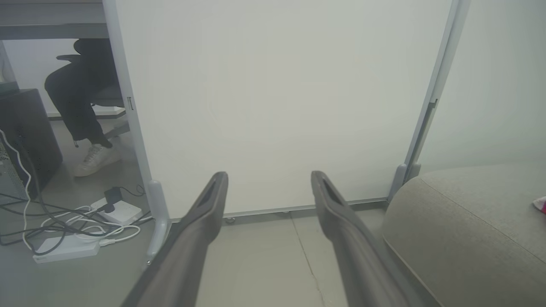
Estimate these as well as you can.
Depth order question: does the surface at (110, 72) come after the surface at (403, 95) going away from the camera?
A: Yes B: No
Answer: A: Yes
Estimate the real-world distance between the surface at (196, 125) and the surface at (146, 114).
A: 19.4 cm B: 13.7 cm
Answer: B: 13.7 cm
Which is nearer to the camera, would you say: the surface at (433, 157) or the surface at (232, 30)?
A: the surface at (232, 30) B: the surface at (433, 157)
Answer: A: the surface at (232, 30)
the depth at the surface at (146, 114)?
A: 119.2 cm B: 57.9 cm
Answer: B: 57.9 cm
